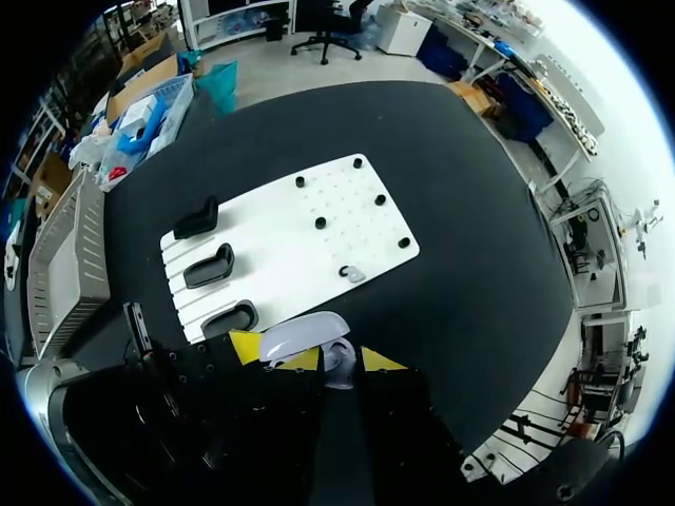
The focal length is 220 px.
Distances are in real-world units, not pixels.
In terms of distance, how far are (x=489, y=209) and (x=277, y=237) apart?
1.116 ft

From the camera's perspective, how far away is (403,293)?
259 mm

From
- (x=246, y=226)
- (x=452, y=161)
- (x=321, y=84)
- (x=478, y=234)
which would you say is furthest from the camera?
(x=321, y=84)

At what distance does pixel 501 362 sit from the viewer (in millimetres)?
262

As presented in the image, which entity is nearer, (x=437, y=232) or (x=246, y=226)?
(x=246, y=226)

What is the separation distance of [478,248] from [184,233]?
393mm

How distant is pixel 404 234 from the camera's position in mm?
265

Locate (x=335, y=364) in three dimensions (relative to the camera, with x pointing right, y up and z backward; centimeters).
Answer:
(-0.3, -5.0, -10.3)

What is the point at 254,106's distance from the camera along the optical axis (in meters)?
0.29

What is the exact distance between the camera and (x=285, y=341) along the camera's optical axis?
0.10 meters

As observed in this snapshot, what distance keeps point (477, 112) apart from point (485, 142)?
5.337 feet

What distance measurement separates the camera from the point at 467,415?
23.8 cm

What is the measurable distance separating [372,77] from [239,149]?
1915 millimetres

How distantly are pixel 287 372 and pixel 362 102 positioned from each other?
415mm

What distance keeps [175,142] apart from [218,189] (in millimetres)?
161

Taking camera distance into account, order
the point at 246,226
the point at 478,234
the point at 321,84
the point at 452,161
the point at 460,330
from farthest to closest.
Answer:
the point at 321,84, the point at 452,161, the point at 478,234, the point at 460,330, the point at 246,226

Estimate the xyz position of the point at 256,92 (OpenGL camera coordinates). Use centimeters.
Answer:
(-64.9, 131.4, -122.2)

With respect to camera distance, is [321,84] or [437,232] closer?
[437,232]

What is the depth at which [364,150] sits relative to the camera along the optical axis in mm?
294

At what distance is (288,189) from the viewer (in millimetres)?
254

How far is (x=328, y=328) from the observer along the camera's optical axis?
0.10m

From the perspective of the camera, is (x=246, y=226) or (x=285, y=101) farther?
(x=285, y=101)

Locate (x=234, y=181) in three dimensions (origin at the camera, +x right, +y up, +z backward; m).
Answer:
(-0.142, 0.110, -0.255)
